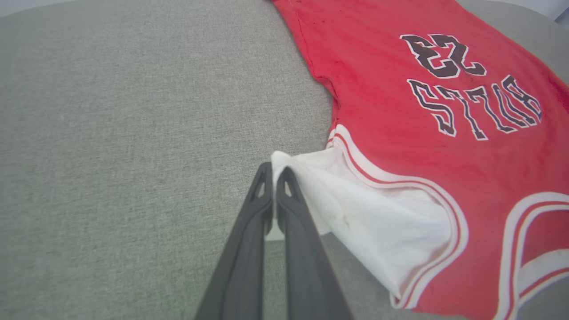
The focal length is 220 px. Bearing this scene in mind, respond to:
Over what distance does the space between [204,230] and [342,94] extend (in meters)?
0.16

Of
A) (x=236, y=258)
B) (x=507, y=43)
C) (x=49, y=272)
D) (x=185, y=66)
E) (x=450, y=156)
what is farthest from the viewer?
(x=507, y=43)

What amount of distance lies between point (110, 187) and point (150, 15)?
231mm

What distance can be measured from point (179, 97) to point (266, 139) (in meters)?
0.09

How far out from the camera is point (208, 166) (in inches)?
6.23

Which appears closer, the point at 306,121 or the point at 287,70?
the point at 306,121

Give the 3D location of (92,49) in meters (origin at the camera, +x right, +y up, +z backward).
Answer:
(-0.198, 0.107, -0.217)

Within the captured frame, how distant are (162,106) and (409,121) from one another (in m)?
0.21

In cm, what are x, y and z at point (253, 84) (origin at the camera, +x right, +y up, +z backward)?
(-2.8, 6.3, -20.3)

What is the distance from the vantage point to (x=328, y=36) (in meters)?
0.25

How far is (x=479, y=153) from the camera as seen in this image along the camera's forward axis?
183mm

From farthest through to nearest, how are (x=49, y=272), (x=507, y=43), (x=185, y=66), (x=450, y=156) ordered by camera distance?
(x=507, y=43)
(x=185, y=66)
(x=450, y=156)
(x=49, y=272)

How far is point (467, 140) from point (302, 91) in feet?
0.51

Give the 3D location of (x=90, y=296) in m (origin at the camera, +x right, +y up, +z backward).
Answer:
(-0.109, -0.082, -0.115)

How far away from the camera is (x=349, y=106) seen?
193 millimetres

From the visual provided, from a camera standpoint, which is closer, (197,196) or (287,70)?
(197,196)

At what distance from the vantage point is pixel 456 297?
131mm

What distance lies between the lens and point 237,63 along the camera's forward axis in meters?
0.22

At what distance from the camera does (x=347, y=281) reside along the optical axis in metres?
0.14

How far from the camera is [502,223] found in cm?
15.5

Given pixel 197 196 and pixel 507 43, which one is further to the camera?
pixel 507 43

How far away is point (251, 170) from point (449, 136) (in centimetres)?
17.4

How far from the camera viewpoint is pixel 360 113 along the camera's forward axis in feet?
0.63
